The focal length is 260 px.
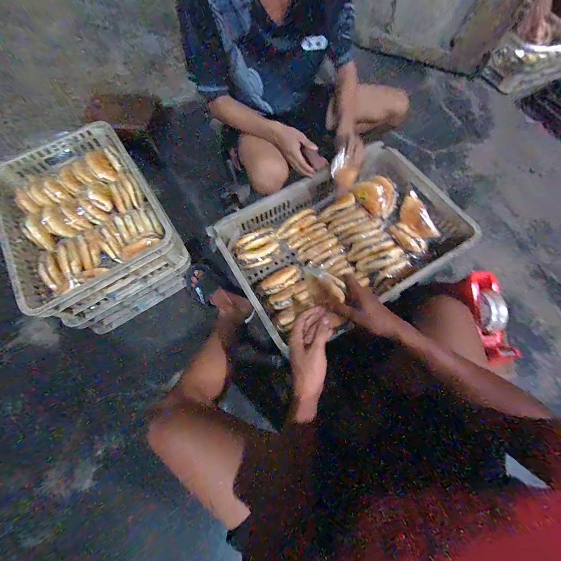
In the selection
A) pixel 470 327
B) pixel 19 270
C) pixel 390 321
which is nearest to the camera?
pixel 390 321

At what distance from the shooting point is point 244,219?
783mm

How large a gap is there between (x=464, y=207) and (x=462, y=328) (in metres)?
0.341

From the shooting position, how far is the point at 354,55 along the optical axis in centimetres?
73.0

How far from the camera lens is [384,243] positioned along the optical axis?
766 millimetres

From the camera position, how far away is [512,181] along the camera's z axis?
597mm

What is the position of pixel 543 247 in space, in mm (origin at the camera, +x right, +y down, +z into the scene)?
(578, -72, 576)

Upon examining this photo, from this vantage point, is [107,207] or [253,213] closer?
[253,213]

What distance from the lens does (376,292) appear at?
2.397 feet

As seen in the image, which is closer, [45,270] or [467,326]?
[467,326]

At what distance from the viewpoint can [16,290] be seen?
2.212ft

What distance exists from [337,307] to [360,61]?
717 millimetres

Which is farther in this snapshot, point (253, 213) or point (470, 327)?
point (253, 213)

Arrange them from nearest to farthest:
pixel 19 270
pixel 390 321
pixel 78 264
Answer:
pixel 390 321 → pixel 19 270 → pixel 78 264

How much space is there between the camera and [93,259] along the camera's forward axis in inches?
31.58

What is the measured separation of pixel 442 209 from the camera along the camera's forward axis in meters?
0.773

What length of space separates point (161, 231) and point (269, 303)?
44.2 centimetres

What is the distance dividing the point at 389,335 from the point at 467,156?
0.536 m

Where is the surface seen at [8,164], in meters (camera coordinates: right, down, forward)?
(-0.914, -0.390, 0.879)

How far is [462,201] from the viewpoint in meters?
0.724

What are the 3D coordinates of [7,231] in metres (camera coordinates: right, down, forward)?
(-0.812, -0.147, 0.778)

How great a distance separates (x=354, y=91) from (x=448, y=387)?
82.6cm

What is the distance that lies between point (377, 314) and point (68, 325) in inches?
33.14
